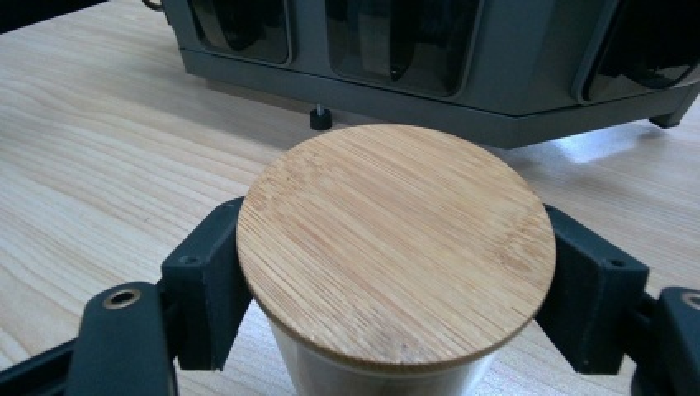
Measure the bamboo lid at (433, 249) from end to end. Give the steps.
True span: about 5.3 cm
Edges: (238, 249), (553, 249)
Apparent span = 553 - 238 = 315 px
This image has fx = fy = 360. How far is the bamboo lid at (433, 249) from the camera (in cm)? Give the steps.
Distance = focal length * true span / apparent span = 360 * 5.3 / 315 = 6.1 cm
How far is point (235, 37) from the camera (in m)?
0.22
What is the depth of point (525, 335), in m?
0.14
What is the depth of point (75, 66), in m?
0.35
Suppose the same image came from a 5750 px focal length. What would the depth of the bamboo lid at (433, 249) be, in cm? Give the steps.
Distance = focal length * true span / apparent span = 5750 * 5.3 / 315 = 96.7 cm
